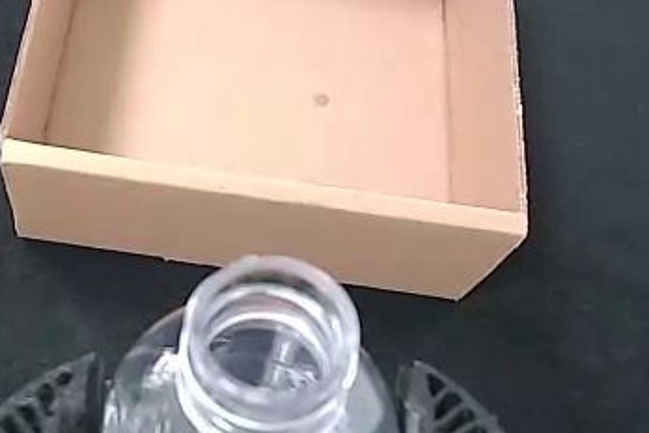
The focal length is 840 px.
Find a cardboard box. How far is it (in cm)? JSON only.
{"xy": [267, 66], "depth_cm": 31.3}
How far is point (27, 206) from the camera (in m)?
0.254
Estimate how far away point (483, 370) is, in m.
0.274
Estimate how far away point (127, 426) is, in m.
0.119
